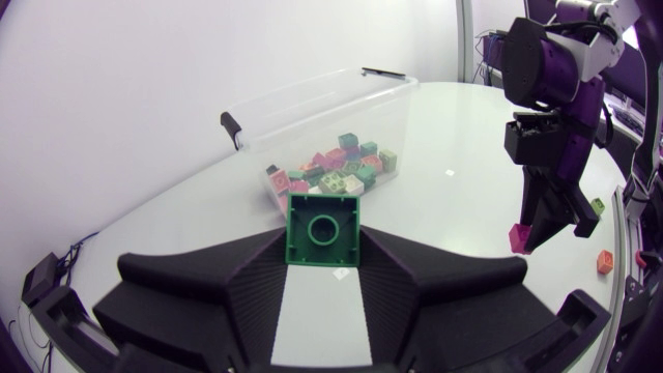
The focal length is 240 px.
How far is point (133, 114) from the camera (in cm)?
41.4
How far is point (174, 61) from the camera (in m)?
0.434
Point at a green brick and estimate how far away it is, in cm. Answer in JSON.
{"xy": [323, 230], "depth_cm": 10.1}
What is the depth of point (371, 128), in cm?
32.3
